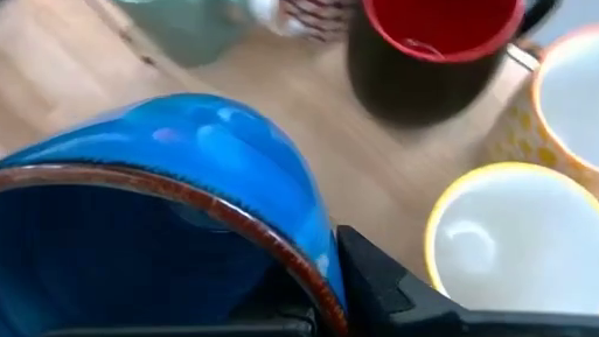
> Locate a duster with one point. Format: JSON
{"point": null}
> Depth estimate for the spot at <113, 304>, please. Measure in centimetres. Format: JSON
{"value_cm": 12.1}
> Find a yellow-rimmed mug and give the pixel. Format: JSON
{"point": [522, 243]}
